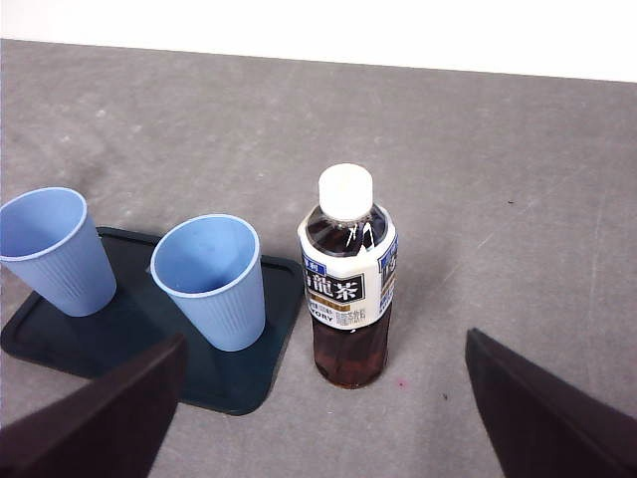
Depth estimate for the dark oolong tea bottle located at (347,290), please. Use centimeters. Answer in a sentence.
Seen from the camera, the dark oolong tea bottle located at (347,290) lies at a depth of 27 cm.

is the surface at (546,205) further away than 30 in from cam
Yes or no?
No.

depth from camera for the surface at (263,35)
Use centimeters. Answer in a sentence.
Seen from the camera, the surface at (263,35) lies at a depth of 73 cm.

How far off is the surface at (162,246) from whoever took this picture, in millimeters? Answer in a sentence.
The camera sees the surface at (162,246) at a depth of 354 mm.

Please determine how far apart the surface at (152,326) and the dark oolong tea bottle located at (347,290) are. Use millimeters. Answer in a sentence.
A string stretched from the surface at (152,326) to the dark oolong tea bottle located at (347,290) would measure 234 mm.

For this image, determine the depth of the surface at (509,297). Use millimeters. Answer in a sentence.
The surface at (509,297) is at a depth of 432 mm.

